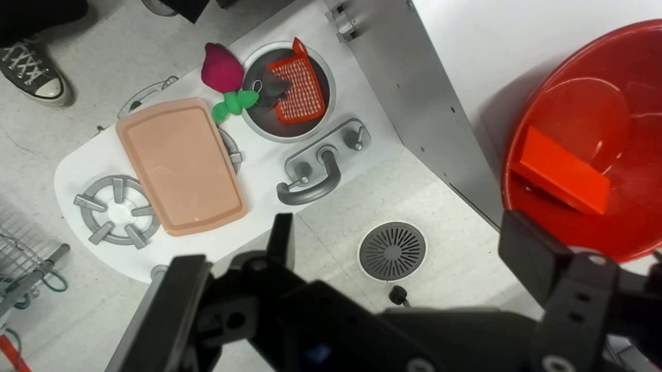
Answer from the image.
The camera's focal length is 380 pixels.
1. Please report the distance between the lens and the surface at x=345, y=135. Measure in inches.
25.5 in from the camera.
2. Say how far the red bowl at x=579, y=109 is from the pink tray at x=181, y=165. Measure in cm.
That's roughly 55.3 cm.
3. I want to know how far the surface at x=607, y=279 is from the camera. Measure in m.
Somewhere near 0.105 m.
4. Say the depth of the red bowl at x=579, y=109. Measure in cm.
Close to 26.9 cm.
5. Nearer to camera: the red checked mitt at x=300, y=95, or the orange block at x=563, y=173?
Closer: the orange block
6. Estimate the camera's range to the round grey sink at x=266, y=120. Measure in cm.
The round grey sink at x=266, y=120 sits about 65.3 cm away.
